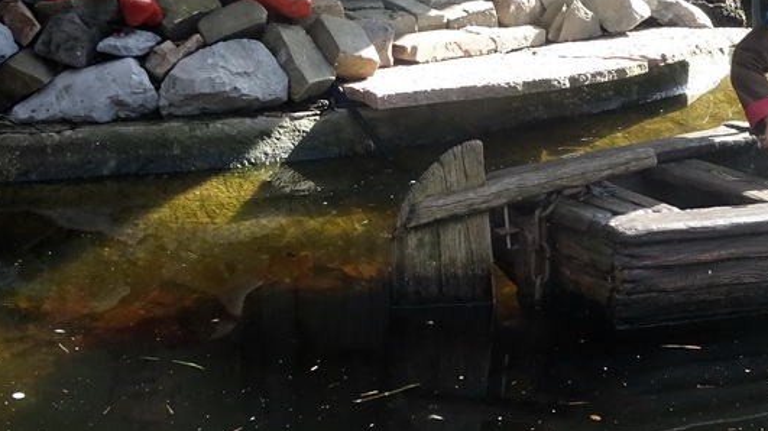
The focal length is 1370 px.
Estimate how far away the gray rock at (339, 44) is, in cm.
592.2
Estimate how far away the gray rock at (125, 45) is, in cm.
566.4
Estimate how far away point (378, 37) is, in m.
6.270
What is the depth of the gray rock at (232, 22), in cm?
578.5
